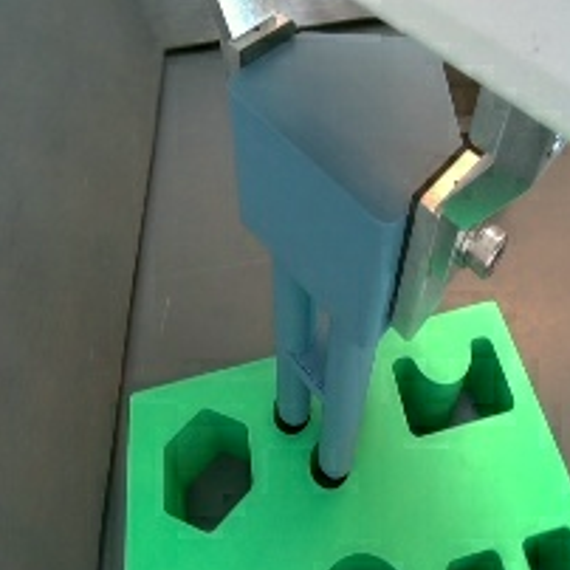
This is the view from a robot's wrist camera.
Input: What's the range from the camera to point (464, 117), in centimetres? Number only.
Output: 42.5
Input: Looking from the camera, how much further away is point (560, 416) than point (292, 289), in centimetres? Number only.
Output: 10.7
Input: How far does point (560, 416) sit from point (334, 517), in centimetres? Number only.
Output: 17.4
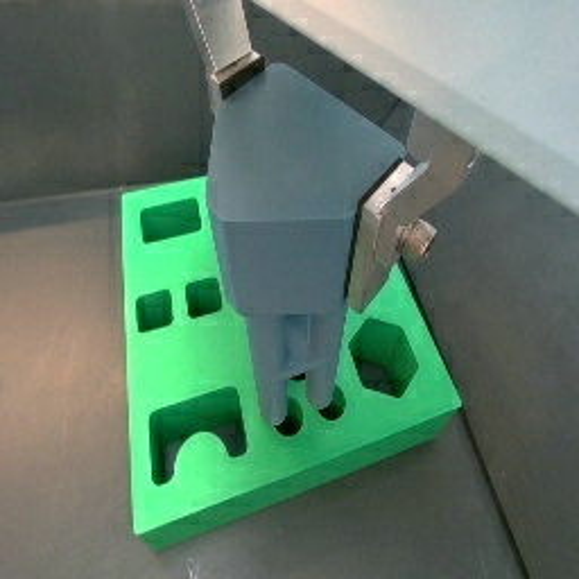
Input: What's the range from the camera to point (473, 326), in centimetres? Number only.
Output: 31.0
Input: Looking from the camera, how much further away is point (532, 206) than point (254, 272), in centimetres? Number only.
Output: 16.7
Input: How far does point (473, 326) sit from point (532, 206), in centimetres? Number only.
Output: 8.9
